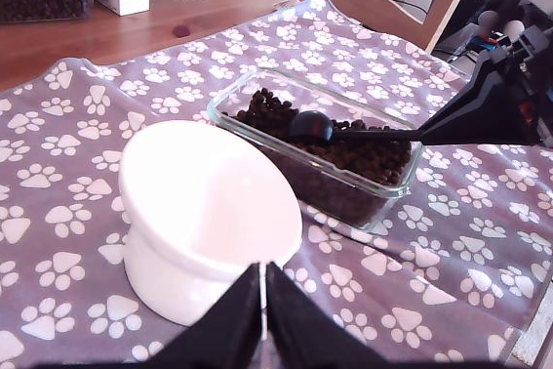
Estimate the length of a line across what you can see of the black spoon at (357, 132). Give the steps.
Real size: about 10.6 cm
Opposite edges: (292, 122), (409, 140)
Size in pixels = sqrt((409 - 292)^2 + (140 - 122)^2) = 118 px
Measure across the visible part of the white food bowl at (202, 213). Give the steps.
Real size: about 13.0 cm
Opposite edges: (123, 254), (269, 161)
Size in pixels = sqrt((269 - 123)^2 + (254 - 161)^2) = 173 px
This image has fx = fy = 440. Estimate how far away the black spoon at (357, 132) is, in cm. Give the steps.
Distance from the camera = focal length * real size / size in pixels = 440 * 10.6 / 118 = 39.5 cm
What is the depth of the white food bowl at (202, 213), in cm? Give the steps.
Distance from the camera = focal length * real size / size in pixels = 440 * 13.0 / 173 = 33.1 cm
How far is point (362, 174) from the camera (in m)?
0.373
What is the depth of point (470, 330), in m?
0.312
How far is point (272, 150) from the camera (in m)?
0.366
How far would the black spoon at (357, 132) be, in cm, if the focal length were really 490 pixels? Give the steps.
Distance from the camera = focal length * real size / size in pixels = 490 * 10.6 / 118 = 44.0 cm
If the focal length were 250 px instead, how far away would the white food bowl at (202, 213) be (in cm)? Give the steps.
Distance from the camera = focal length * real size / size in pixels = 250 * 13.0 / 173 = 18.8 cm
